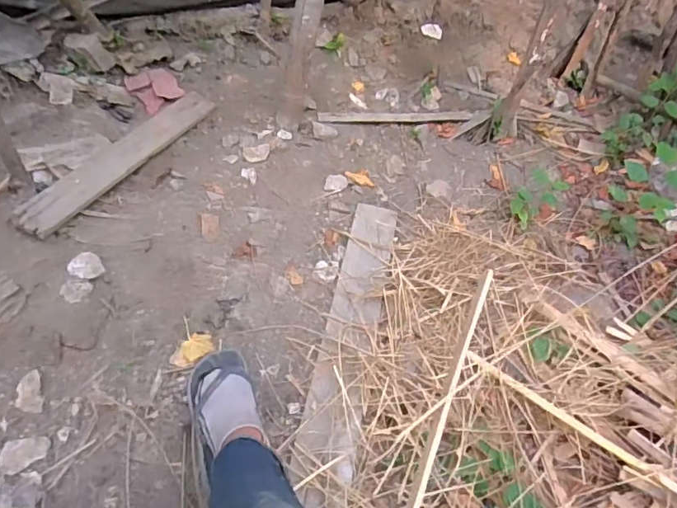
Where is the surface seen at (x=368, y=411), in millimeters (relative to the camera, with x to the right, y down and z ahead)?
(55, 286, 913)

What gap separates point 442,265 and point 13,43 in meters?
1.133

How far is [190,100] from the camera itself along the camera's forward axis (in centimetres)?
139.9

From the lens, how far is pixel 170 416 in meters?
0.916

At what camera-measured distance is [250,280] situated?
3.655ft

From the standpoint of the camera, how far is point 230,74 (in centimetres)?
149.3

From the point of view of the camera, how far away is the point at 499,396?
0.906 meters

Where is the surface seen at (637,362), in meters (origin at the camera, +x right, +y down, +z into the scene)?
(0.564, 0.205, 0.915)

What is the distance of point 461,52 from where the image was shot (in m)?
1.734

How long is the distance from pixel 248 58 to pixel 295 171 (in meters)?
0.441

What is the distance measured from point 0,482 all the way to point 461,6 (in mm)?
1794

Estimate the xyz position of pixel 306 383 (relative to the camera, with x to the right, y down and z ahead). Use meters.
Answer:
(-0.060, 0.247, 0.969)

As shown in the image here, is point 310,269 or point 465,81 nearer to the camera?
point 310,269

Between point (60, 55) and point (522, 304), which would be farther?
point (60, 55)

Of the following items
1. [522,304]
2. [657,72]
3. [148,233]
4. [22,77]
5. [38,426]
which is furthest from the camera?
[657,72]

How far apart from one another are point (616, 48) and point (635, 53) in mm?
69

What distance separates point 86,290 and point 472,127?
112.2cm

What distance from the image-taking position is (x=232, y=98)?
1444 mm

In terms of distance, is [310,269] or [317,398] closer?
[317,398]

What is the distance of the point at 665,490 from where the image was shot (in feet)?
2.472

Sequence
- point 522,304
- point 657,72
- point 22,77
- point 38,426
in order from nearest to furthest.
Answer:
point 38,426 → point 522,304 → point 22,77 → point 657,72

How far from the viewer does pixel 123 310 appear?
103.4 cm

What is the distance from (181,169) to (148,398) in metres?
0.569
